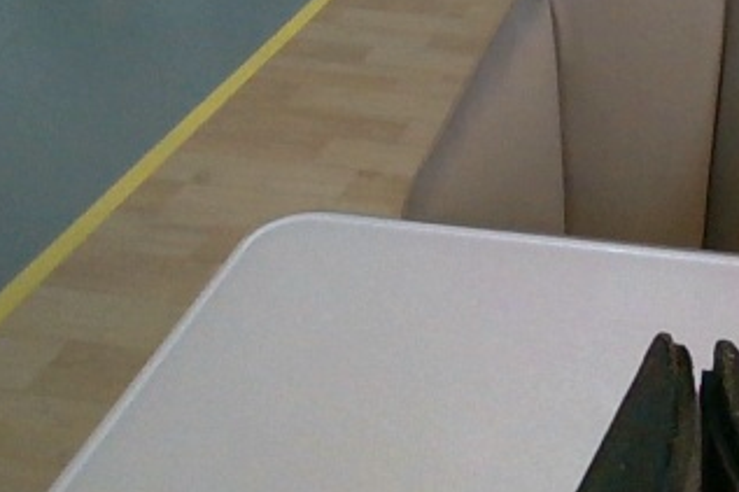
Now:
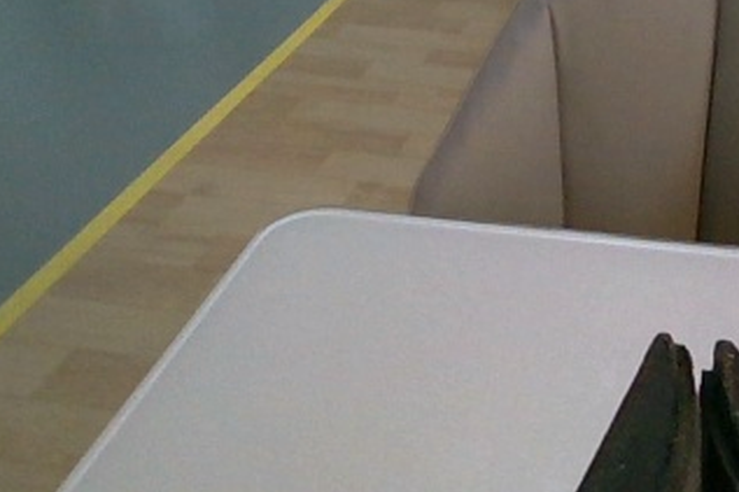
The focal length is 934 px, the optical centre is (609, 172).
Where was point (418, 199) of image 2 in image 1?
[413, 197]
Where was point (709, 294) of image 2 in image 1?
[715, 303]
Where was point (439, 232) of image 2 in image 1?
[435, 235]
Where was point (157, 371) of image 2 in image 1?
[136, 386]
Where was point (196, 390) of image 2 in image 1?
[177, 407]
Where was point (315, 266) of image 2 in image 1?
[305, 272]
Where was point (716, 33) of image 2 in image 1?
[725, 28]
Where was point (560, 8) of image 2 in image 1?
[561, 0]
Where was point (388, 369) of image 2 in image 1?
[379, 384]
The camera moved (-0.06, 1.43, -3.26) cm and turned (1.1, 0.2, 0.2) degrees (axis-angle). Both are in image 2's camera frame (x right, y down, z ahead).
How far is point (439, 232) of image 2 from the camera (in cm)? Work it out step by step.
In image 1: (435, 235)
Lens distortion: small
With the camera's turn undone = (435, 235) rotated by (-1.1, -0.2, -0.2) degrees = (432, 254)
Parallax in y = 254 − 232 = 22 px
Pixels from centre = 254 − 172 = 82 px
Depth = (focal length × move down − pixels from centre × move ahead) / parallax = (934 × 1.43 − 82 × (-3.26)) / 22 = (1335.62 − (-267.32)) / 22 = 1602.94 / 22 = 72.9 cm
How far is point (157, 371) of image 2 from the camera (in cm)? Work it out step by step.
In image 1: (136, 386)
Lens distortion: small
With the camera's turn undone = (136, 386) rotated by (-1.1, -0.2, -0.2) degrees = (130, 407)
Parallax in y = 407 − 371 = 36 px
Pixels from centre = 407 − 172 = 235 px
Depth = (focal length × move down − pixels from centre × move ahead) / parallax = (934 × 1.43 − 235 × (-3.26)) / 36 = (1335.62 − (-766.1)) / 36 = 2101.72 / 36 = 58.4 cm
